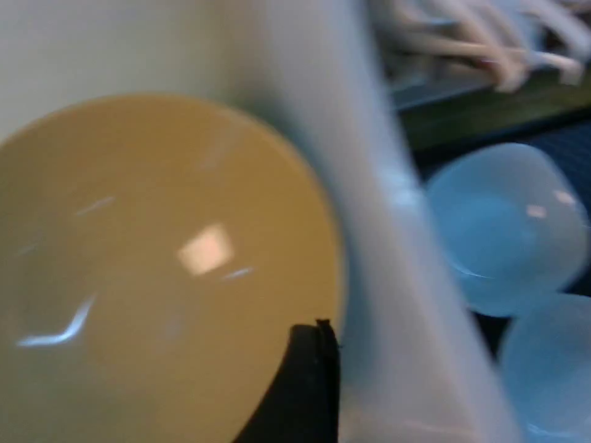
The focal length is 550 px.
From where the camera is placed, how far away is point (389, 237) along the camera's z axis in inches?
12.37

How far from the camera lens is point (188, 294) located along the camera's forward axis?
1.107ft

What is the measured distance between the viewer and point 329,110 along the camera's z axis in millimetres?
354

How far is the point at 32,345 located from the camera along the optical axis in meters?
0.309

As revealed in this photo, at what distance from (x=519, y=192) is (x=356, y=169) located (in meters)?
0.177

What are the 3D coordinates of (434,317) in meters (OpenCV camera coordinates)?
(0.072, 0.050, 0.289)

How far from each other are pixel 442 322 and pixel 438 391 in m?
0.043

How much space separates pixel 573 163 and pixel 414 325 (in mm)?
244

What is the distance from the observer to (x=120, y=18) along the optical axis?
45.1 centimetres

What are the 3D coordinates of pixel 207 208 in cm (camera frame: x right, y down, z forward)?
(-5.6, -0.8, 34.9)

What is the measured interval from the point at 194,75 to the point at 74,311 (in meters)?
0.214

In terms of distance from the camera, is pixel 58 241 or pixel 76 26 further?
pixel 76 26

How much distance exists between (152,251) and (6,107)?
18.5 centimetres

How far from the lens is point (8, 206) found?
29.7 centimetres

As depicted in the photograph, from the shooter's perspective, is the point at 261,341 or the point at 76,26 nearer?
the point at 261,341

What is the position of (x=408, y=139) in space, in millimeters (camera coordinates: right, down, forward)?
(90, -66, 449)

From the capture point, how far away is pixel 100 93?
0.429m

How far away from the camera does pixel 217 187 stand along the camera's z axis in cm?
34.7

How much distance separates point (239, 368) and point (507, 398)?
20.4 cm

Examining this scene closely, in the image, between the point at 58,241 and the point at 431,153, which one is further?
the point at 431,153

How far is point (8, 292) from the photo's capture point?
30.4cm
